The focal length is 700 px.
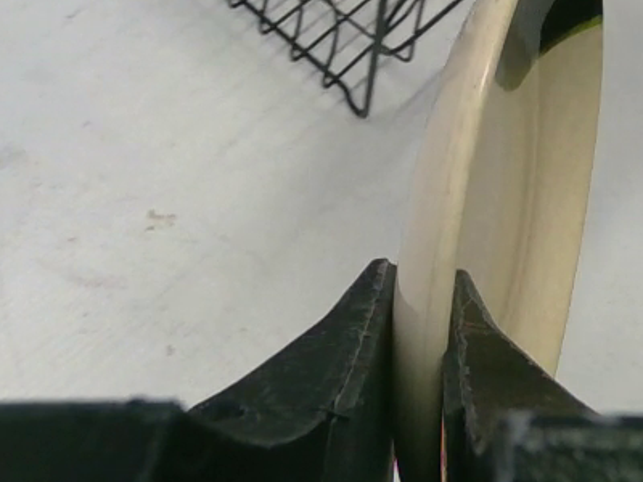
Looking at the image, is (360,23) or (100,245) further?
(360,23)

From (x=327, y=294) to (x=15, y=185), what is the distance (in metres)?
0.19

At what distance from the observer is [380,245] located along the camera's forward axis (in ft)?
1.32

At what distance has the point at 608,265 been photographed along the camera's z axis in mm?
391

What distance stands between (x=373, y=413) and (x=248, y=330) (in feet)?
1.03

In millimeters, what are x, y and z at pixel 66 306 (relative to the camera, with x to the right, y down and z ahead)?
(-131, 34, 398)

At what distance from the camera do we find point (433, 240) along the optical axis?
10.2cm

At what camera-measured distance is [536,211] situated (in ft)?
0.66

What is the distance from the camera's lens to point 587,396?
368mm

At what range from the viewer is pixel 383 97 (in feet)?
1.42

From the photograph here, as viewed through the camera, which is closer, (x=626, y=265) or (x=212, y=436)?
(x=212, y=436)

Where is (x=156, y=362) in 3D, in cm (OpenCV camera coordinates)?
(-8.3, 6.3, 38.6)

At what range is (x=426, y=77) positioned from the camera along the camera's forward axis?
43.7 centimetres

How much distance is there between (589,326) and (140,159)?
27.6cm

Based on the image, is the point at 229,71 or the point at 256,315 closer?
the point at 256,315

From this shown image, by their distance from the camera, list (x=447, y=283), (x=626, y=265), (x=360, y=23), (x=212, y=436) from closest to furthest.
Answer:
(x=212, y=436), (x=447, y=283), (x=626, y=265), (x=360, y=23)

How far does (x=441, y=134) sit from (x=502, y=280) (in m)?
0.09

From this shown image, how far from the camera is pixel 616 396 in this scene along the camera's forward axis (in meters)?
0.37

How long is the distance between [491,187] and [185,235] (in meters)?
0.26

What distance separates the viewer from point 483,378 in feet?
0.28

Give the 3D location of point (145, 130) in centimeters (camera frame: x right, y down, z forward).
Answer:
(-10.1, -6.5, 43.1)

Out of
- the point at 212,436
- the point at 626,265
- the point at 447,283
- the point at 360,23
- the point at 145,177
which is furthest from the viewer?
the point at 360,23
